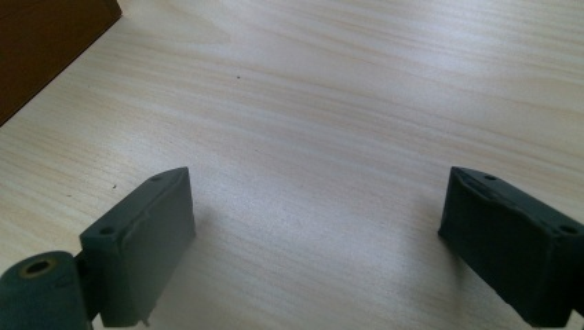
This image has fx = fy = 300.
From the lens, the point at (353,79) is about 13.3 centimetres away.
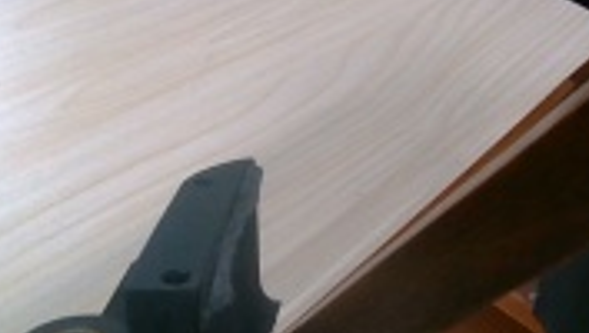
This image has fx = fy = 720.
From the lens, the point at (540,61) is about 47.0 centimetres away.
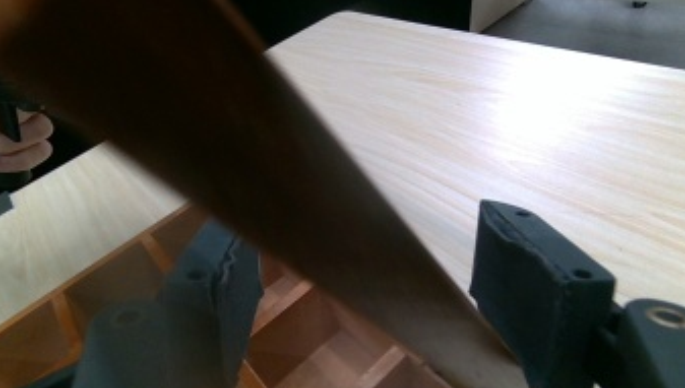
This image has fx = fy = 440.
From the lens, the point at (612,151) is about 33.7 centimetres away.
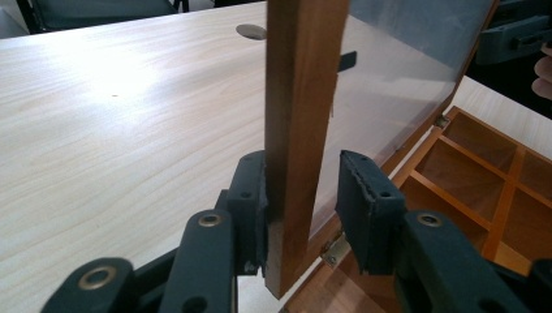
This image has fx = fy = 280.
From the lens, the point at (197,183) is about 21.4 centimetres away.
